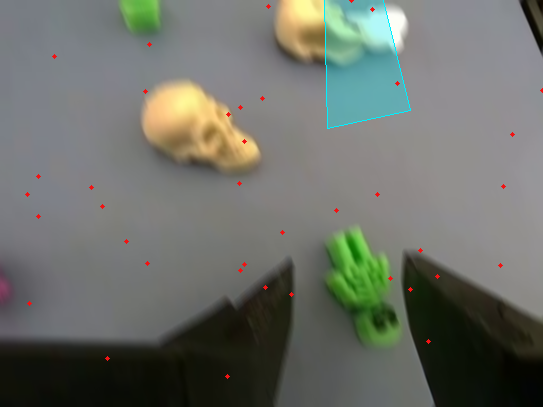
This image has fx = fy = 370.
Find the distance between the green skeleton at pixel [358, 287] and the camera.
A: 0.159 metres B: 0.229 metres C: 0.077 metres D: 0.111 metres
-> D
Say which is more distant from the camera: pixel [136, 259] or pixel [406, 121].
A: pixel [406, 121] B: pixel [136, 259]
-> A
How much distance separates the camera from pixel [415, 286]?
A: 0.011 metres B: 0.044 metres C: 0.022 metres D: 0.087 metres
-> D
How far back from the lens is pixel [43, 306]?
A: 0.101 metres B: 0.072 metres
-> A
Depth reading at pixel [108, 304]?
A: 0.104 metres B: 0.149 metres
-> A
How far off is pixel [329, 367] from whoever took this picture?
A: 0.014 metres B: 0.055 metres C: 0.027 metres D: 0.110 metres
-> D
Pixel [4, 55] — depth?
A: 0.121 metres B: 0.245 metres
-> A
